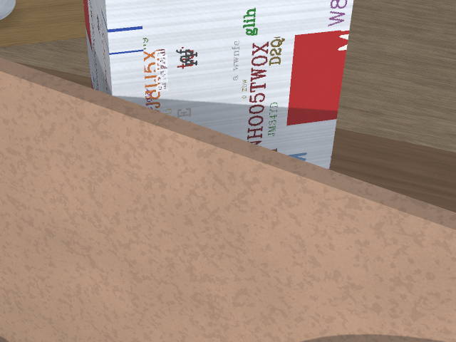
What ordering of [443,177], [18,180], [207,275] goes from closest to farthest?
[207,275] < [18,180] < [443,177]

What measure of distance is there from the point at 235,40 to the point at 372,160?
0.27 meters

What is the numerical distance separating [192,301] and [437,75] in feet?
6.01

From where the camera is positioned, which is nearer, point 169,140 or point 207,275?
point 169,140

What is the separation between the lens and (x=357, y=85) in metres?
1.94

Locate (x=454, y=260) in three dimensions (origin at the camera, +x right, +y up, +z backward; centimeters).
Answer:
(5.5, -2.2, -19.3)

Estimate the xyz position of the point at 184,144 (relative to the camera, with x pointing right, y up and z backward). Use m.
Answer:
(-0.012, 0.007, -0.215)

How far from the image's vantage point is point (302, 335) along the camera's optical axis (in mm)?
237

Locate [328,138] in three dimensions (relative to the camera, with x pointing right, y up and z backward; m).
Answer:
(0.033, 0.011, -0.259)

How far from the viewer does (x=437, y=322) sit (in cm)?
20.7

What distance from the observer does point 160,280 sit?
255 millimetres

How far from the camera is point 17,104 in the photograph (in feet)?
0.79

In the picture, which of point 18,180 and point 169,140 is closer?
point 169,140

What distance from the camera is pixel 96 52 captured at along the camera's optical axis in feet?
0.86

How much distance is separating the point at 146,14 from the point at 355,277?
0.296 feet

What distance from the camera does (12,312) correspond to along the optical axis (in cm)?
31.5

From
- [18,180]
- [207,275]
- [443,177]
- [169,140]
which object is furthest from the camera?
[443,177]

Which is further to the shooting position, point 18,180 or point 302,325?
point 18,180

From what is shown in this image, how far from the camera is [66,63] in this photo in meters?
1.97

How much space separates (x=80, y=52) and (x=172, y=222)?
6.051ft

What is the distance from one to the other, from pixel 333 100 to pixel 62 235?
0.10 metres

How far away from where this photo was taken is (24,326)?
1.039ft
